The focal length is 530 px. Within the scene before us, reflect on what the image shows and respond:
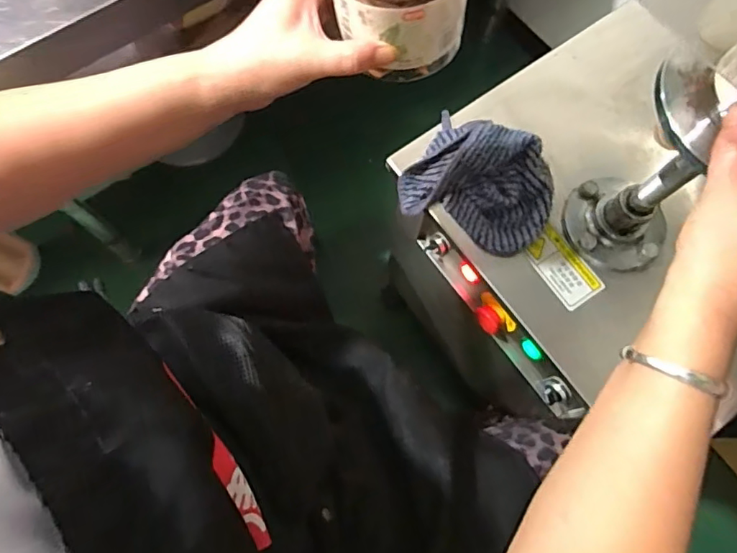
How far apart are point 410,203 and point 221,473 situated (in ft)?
1.253

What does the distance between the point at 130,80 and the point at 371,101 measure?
102.4 cm

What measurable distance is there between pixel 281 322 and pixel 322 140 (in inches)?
30.78

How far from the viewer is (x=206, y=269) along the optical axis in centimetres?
61.7

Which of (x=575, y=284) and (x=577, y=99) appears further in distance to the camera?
(x=577, y=99)

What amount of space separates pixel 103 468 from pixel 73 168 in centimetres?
20.4

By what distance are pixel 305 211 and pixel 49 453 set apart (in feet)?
1.741

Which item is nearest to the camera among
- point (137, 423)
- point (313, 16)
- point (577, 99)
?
point (137, 423)

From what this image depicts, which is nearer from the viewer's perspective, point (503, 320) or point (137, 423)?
point (137, 423)

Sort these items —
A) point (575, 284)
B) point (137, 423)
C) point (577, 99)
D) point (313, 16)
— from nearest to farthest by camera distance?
point (137, 423), point (313, 16), point (575, 284), point (577, 99)

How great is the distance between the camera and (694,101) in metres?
0.368

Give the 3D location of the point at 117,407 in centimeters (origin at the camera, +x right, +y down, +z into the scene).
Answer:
(-13.9, 7.1, 29.3)

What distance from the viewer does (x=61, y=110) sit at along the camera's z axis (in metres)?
0.329

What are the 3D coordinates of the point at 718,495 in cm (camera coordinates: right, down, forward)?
(74.6, 45.9, 121.9)

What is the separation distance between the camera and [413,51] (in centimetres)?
32.9

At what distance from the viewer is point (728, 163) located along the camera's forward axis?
311mm

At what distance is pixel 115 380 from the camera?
309 millimetres

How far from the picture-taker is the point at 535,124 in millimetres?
646

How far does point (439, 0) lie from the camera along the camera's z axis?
0.297 m

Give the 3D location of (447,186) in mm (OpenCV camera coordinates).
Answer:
(88, -103, 594)

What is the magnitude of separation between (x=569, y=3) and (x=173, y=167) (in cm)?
99.0

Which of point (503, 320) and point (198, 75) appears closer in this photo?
point (198, 75)

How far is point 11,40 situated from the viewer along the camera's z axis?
553 mm
